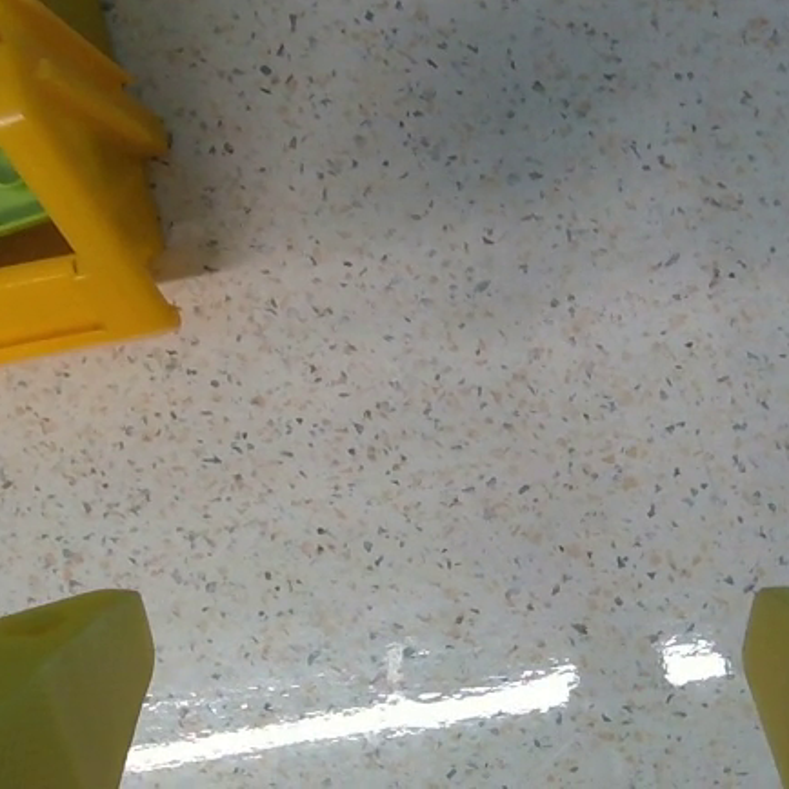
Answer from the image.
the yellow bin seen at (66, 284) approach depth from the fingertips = 3.4 in.
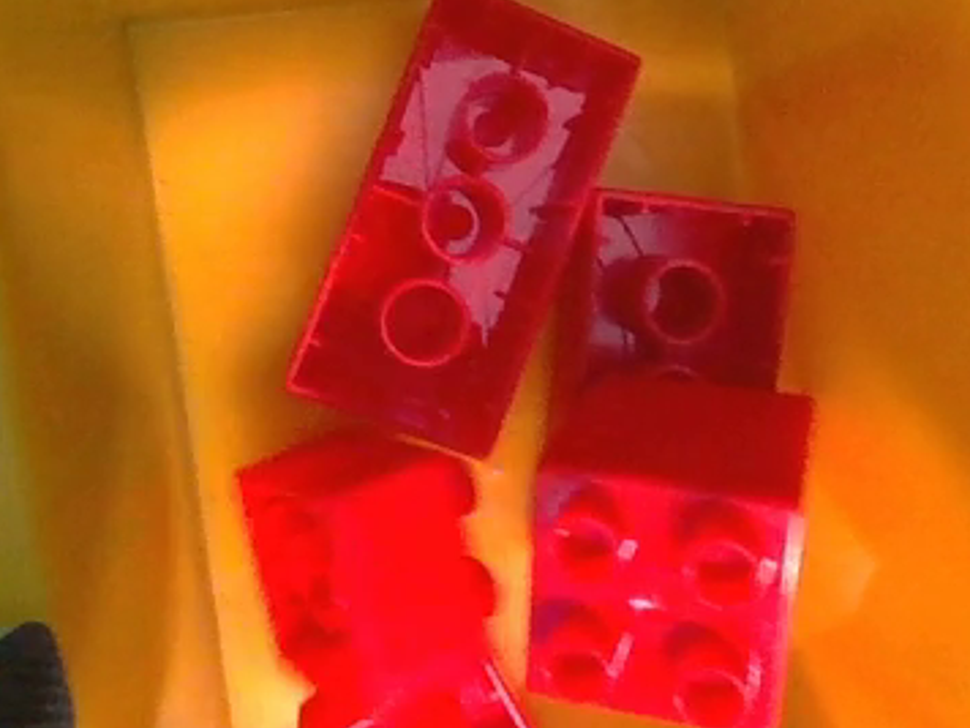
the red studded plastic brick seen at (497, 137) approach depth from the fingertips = 2.9 in.
